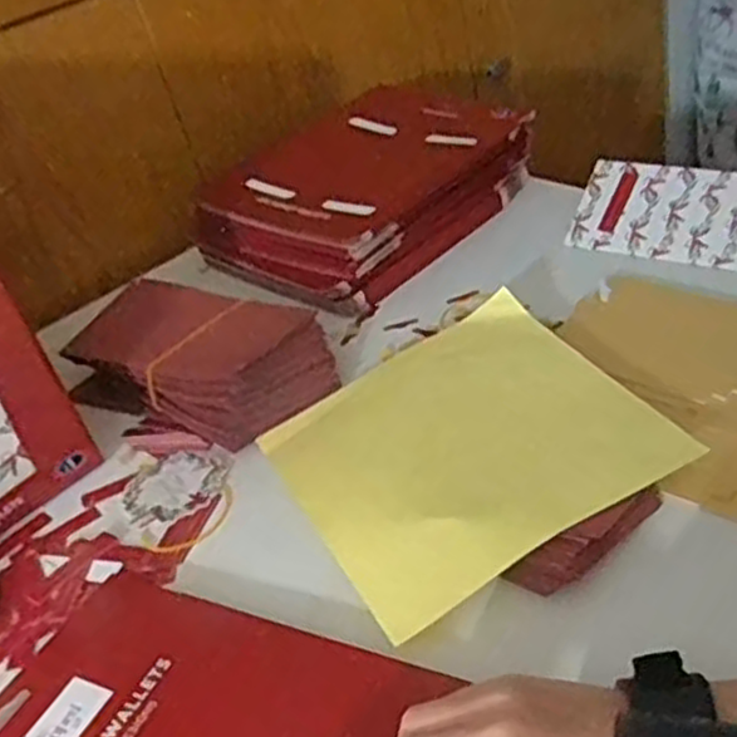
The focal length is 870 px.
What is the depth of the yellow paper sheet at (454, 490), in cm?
54.8
